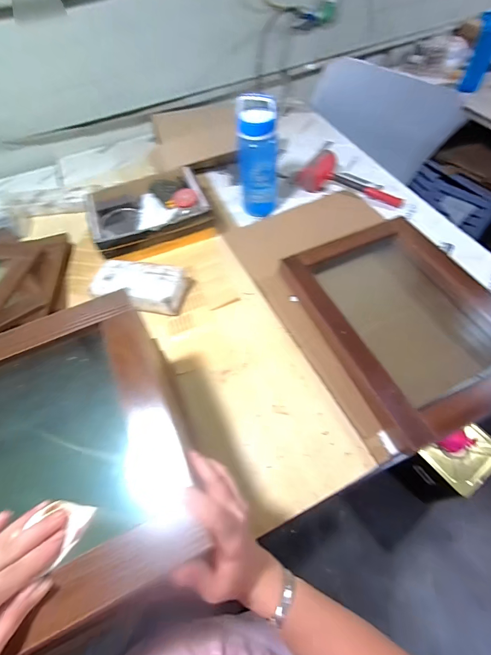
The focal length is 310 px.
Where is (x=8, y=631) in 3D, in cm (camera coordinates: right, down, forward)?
(-18.3, 23.5, 24.1)

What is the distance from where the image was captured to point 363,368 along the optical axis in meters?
0.581

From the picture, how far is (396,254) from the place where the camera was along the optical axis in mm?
753

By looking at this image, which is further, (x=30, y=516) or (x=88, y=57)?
(x=88, y=57)

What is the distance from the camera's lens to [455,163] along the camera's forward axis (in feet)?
4.541

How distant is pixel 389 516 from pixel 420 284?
3.220 ft

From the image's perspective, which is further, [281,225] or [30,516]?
[281,225]

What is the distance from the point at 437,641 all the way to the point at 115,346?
57.87 inches

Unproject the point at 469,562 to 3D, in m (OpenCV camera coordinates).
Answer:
(0.823, 0.863, 1.147)

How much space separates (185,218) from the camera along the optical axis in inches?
31.59

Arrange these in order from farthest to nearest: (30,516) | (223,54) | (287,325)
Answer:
1. (223,54)
2. (287,325)
3. (30,516)

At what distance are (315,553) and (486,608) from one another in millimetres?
594

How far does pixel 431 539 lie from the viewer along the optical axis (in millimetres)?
1182

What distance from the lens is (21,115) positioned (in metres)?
1.121

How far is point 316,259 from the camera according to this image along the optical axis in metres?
0.741

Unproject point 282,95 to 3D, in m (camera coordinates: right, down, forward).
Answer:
(0.156, -0.963, 1.298)

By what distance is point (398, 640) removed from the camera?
1080mm

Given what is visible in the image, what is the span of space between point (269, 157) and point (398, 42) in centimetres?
113.4

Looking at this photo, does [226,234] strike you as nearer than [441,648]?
Yes

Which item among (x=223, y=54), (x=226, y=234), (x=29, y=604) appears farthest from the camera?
(x=223, y=54)

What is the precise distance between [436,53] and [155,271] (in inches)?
61.83

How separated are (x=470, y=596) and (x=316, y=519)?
573mm

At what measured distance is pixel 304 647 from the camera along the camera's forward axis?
315mm
